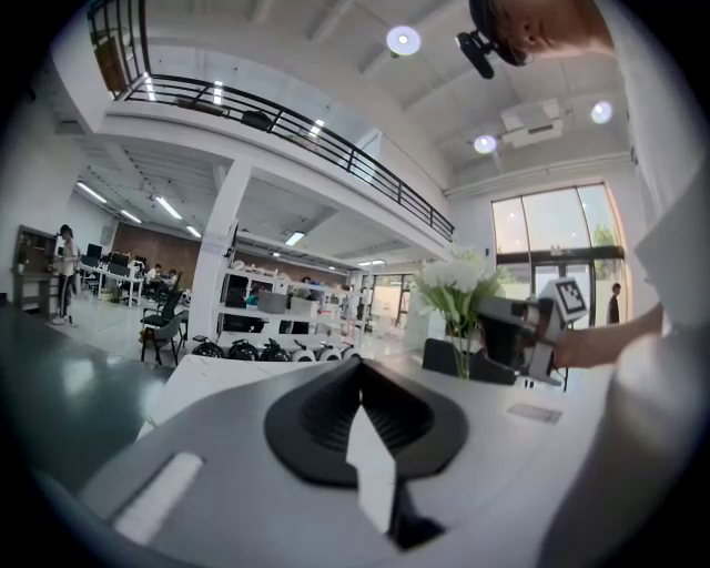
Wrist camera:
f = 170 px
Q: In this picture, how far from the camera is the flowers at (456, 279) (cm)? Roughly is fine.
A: 21 cm
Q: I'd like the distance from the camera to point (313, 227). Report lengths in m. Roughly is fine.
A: 3.37 m
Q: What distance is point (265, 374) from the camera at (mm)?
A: 545 mm
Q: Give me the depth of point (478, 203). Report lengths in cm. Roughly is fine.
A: 439 cm
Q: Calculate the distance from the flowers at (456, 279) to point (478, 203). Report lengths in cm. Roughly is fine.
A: 610 cm
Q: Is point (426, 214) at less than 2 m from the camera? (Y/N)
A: N
